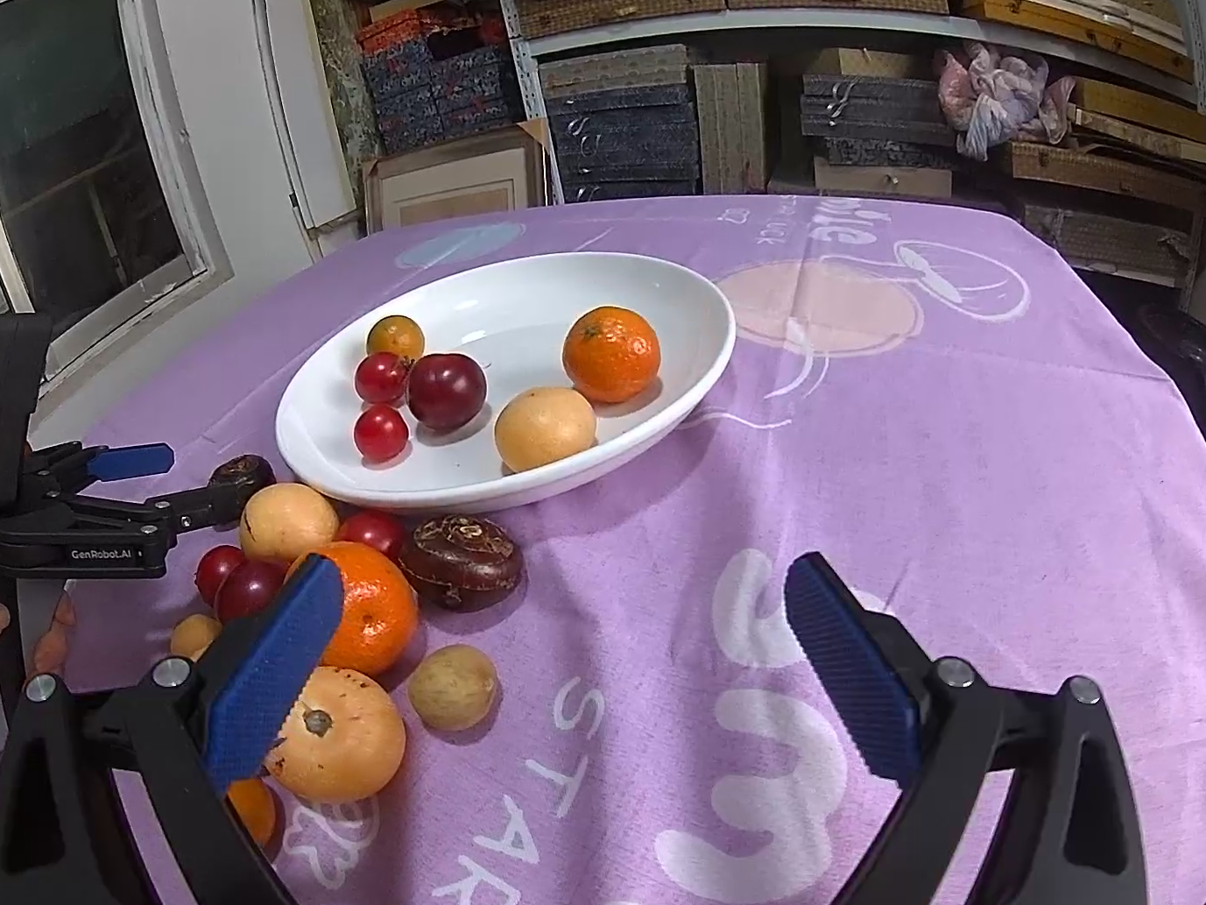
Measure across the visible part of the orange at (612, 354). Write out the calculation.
Real span: about 4.6 cm
Opposite edges: (587, 314), (636, 393)
Span in pixels = sqrt((636 - 587)^2 + (393 - 314)^2) = 93 px
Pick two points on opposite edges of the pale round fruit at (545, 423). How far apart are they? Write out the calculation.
Real span: about 4.3 cm
Opposite edges: (495, 441), (592, 408)
Span in pixels = sqrt((592 - 495)^2 + (441 - 408)^2) = 102 px
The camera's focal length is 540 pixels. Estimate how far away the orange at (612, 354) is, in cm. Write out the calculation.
Distance = focal length * real span / span in pixels = 540 * 4.6 / 93 = 26.7 cm
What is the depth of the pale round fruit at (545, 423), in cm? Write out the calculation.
Distance = focal length * real span / span in pixels = 540 * 4.3 / 102 = 22.8 cm
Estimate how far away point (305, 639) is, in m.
0.090
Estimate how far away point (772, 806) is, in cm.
10.6
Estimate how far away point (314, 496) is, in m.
0.207
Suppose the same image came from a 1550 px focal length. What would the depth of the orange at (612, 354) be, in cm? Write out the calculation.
Distance = focal length * real span / span in pixels = 1550 * 4.6 / 93 = 76.7 cm
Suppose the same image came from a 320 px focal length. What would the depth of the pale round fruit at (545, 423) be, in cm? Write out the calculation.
Distance = focal length * real span / span in pixels = 320 * 4.3 / 102 = 13.5 cm
